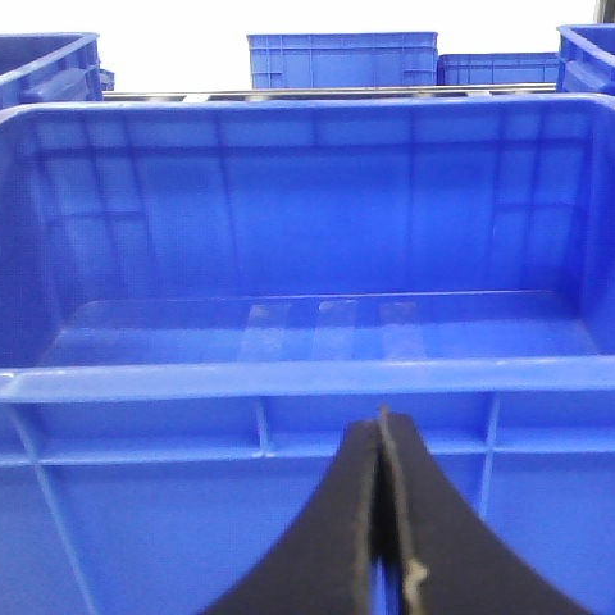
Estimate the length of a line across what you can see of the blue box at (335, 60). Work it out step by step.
Physical size ≈ 39.4 cm
Opposite edges: (252, 62), (436, 58)
Size in the image = √((436 - 252)² + (62 - 58)²) = 184 px
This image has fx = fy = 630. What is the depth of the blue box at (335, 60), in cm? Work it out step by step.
Depth = focal length · physical size / size in the image = 630 · 39.4 / 184 = 134.9 cm
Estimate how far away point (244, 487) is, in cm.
20.2
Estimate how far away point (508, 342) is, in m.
0.466
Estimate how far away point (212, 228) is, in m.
0.488
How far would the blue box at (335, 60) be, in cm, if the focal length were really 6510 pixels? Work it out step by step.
Depth = focal length · physical size / size in the image = 6510 · 39.4 / 184 = 1394.0 cm
